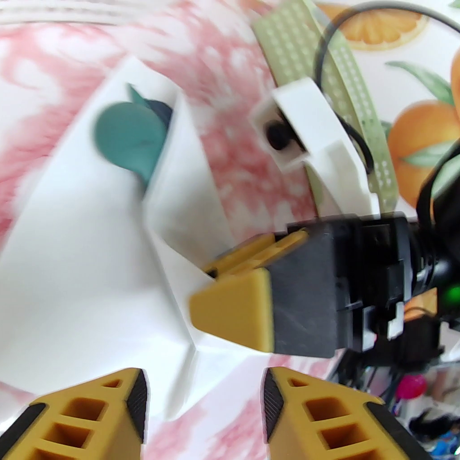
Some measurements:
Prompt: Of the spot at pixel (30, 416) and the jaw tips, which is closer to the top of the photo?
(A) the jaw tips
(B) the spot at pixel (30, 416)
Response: (A) the jaw tips

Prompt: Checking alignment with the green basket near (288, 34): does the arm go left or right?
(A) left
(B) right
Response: (B) right

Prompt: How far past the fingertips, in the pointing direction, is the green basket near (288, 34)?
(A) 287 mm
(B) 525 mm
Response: (A) 287 mm

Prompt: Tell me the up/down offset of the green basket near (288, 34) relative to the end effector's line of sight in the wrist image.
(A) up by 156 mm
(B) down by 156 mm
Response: (A) up by 156 mm

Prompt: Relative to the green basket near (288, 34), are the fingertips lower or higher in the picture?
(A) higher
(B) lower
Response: (B) lower

